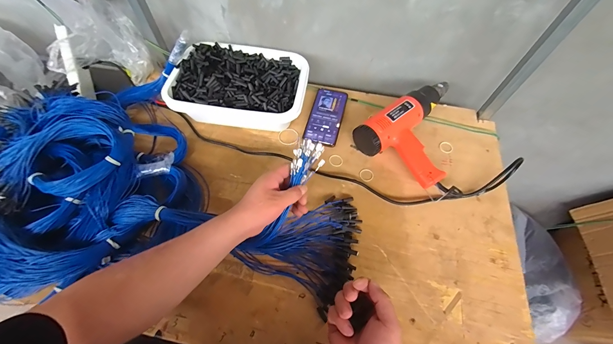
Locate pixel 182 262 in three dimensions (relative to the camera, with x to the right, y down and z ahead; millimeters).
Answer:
(-180, 131, 385)

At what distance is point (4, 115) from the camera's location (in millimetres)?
556

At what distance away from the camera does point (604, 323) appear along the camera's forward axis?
0.89 meters

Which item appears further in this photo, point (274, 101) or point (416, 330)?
point (274, 101)

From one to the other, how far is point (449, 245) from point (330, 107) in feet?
1.28

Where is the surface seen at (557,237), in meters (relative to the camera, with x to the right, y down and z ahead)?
(1.074, 0.282, 1.138)

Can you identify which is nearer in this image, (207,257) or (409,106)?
(207,257)

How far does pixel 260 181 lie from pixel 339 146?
0.771 feet

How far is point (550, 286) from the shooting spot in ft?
3.00

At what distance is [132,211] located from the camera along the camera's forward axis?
46.6 centimetres

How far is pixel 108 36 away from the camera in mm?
642

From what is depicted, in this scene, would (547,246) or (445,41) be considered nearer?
(445,41)

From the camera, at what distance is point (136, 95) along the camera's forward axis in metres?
0.63

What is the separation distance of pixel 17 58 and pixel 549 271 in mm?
1820

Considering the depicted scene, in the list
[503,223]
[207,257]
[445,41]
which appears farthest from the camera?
[445,41]

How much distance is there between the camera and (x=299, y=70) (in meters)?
0.62

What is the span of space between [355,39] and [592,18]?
459mm

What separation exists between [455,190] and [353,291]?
0.30 metres

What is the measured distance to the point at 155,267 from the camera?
369mm

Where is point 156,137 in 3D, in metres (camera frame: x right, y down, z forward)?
(-0.341, -0.078, 0.605)

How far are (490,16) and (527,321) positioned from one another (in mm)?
572

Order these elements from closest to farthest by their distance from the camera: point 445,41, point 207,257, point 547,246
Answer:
point 207,257
point 445,41
point 547,246

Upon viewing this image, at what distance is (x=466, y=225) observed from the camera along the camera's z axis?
51.8 cm
